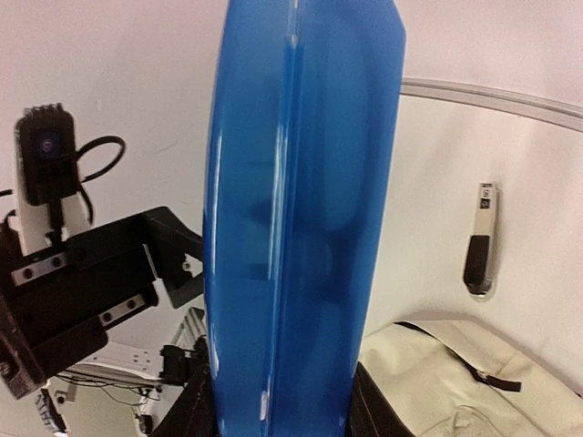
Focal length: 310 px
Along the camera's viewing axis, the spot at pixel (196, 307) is 0.840 m out.
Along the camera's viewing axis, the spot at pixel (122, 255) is 0.182 m out.
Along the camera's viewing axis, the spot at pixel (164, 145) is 0.624 m out.
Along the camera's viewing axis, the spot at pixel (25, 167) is 0.127 m out.
